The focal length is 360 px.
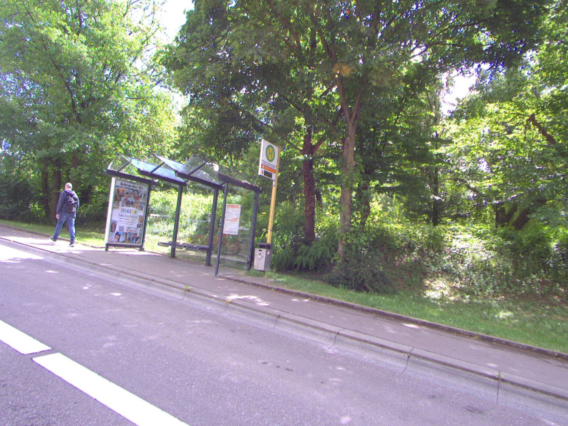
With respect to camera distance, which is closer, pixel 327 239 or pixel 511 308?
pixel 511 308

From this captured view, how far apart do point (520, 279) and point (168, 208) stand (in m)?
16.1

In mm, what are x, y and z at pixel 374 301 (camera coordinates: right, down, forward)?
(1902, 1787, 7528)

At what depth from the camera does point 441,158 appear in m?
11.4

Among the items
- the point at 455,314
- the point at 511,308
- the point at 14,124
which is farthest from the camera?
the point at 14,124

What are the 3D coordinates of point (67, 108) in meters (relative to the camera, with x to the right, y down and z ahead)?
(-9.43, -4.39, 15.96)

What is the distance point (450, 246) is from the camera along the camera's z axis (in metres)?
12.5

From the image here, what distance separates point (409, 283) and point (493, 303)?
2.24 meters

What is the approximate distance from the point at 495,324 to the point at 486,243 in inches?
274

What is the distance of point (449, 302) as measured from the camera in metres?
9.59

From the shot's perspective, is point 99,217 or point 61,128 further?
point 99,217

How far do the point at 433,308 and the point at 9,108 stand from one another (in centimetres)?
1513

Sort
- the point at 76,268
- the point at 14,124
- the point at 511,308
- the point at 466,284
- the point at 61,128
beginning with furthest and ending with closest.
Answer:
the point at 61,128
the point at 14,124
the point at 466,284
the point at 511,308
the point at 76,268

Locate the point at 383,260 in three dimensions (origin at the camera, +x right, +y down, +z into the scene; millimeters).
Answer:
(3515, 1610, 12656)

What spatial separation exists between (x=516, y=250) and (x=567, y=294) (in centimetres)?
317

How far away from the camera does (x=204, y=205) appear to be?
790 inches

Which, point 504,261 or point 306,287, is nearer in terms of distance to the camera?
point 306,287

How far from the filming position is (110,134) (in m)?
15.3

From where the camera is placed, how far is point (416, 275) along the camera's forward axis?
1128 centimetres

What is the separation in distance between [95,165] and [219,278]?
34.7 ft

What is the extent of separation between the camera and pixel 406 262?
1228cm

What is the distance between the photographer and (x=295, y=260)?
12.1 m

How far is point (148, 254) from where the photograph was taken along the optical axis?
1149 cm
